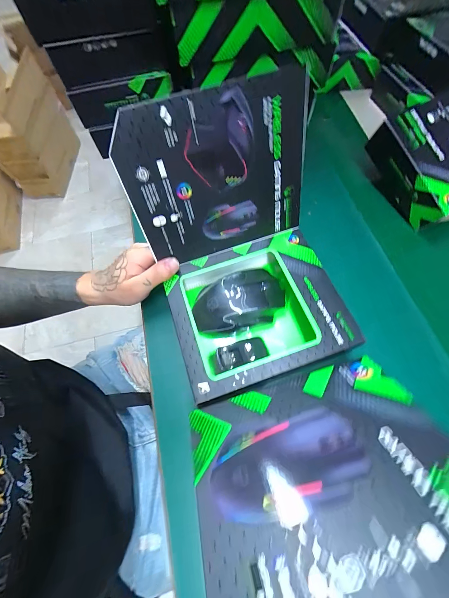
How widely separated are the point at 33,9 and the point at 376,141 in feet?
1.56

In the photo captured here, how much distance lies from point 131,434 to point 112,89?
21.39 inches

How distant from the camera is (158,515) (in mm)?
381

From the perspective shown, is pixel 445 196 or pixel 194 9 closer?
pixel 194 9

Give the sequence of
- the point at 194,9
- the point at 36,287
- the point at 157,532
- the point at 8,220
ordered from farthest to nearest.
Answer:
the point at 8,220, the point at 157,532, the point at 36,287, the point at 194,9

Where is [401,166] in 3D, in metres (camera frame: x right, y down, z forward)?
(0.247, -0.185, 0.359)

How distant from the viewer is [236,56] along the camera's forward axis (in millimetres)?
306

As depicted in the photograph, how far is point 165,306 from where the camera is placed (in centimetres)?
34.0

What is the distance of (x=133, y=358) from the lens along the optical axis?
49.6cm

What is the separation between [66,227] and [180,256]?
1.38 meters

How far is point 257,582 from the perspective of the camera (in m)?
0.14

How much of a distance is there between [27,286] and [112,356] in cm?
20.3

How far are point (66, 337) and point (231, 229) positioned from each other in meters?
1.04

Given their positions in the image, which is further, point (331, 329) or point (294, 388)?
point (331, 329)

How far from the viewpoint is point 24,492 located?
20.9 cm

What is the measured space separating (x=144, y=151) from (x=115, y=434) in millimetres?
369

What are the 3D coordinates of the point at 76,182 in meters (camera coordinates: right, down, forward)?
(-0.859, -0.676, 1.493)

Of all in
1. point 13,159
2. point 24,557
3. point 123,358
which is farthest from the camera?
point 13,159

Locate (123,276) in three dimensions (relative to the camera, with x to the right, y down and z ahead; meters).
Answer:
(-0.119, -0.027, 0.304)

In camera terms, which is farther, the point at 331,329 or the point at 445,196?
the point at 445,196

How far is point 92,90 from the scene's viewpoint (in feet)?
1.27

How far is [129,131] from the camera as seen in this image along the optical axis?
0.680 feet

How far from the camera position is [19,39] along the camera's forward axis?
4.147ft
